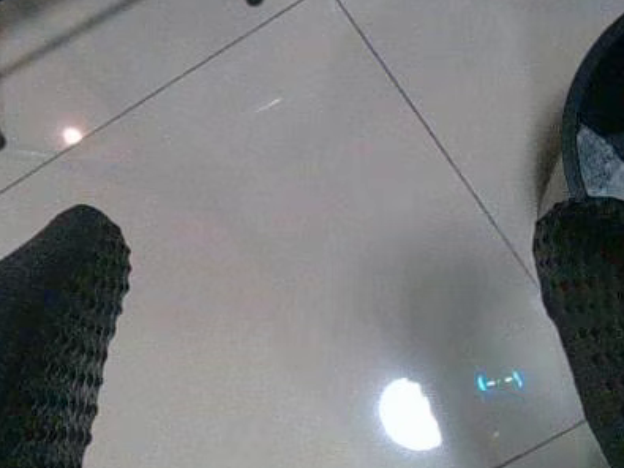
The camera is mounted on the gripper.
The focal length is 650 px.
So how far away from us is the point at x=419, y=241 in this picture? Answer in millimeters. 713
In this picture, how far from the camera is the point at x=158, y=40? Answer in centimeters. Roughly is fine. 82
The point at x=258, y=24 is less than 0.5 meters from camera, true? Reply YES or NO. NO
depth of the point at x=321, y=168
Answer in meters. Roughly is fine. 0.75
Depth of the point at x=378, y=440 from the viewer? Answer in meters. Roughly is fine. 0.69
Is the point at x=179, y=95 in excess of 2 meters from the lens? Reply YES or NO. NO
